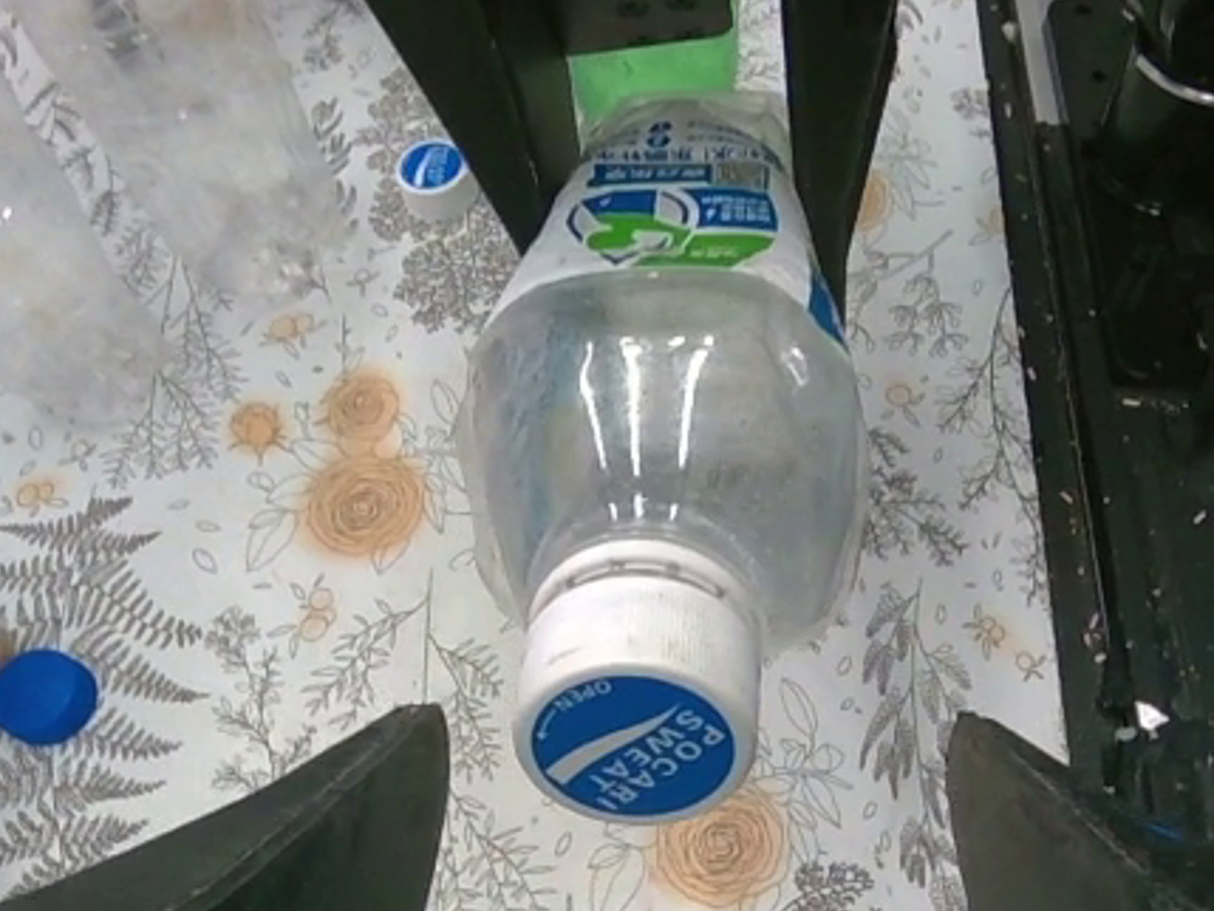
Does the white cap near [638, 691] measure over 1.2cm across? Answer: Yes
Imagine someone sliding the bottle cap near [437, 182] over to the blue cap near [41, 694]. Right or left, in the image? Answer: Left
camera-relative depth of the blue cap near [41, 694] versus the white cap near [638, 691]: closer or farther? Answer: Farther
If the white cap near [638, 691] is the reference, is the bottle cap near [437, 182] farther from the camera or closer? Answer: Farther
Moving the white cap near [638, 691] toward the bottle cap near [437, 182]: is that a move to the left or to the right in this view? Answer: Left
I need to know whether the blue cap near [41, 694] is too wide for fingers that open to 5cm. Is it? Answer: No
